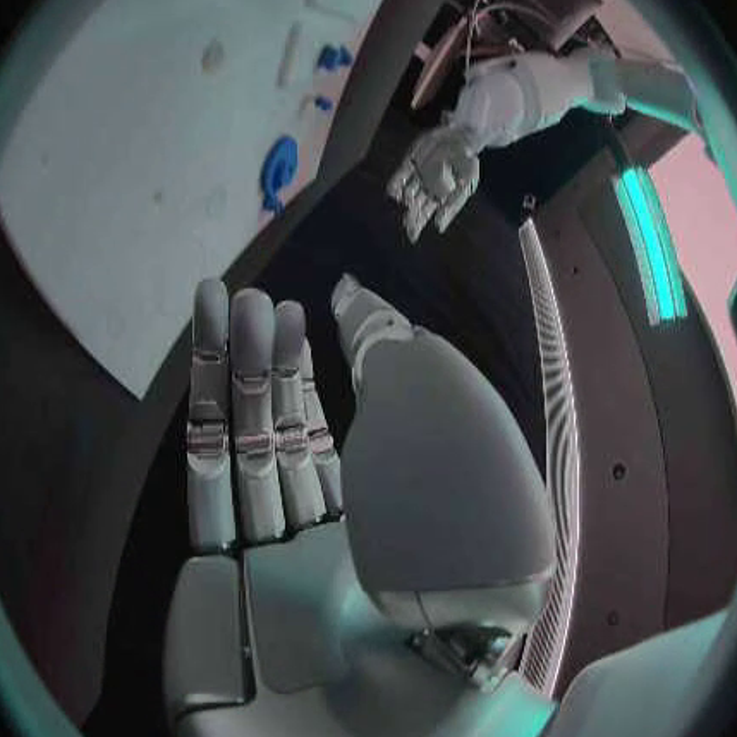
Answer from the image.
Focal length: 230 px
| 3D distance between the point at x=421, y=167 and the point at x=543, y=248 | 2.52 metres. |
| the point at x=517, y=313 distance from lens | 1.63 metres. |
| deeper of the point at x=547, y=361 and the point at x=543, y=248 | The point at x=543, y=248. |
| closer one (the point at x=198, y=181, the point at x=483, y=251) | The point at x=198, y=181. |
